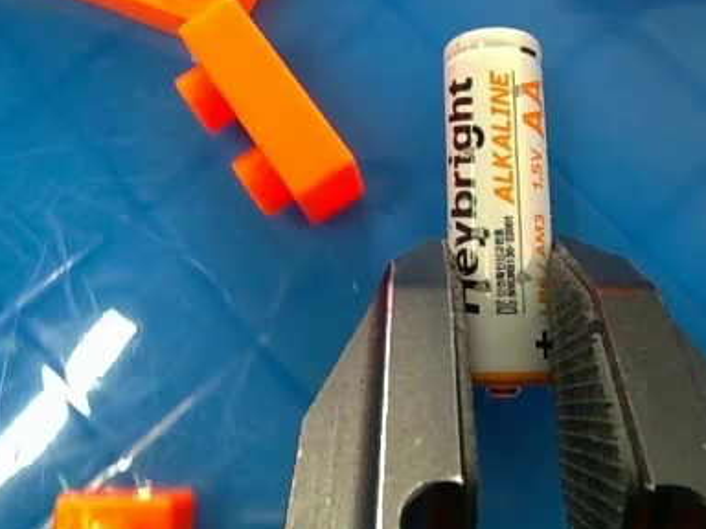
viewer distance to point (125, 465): 10.8 cm
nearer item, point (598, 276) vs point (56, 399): Point (598, 276)
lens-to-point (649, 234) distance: 10.7 cm
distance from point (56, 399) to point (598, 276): 8.0 cm
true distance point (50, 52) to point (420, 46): 6.1 cm
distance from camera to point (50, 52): 12.0 cm
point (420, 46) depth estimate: 11.6 cm
